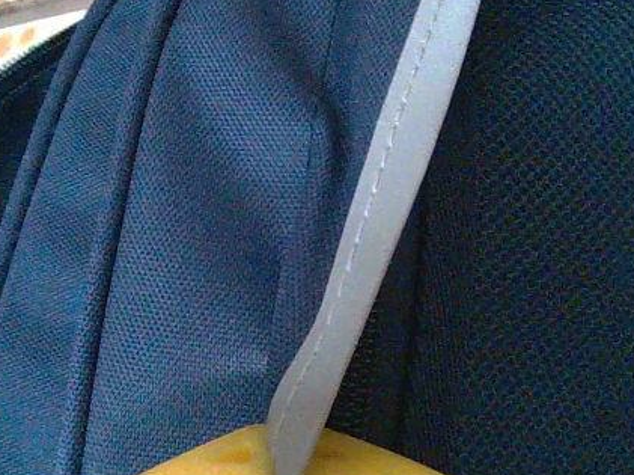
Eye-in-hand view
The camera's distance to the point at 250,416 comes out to 9.9 centimeters.
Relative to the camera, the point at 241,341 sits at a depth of 10.6 centimeters.
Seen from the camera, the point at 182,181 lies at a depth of 11.6 centimeters.
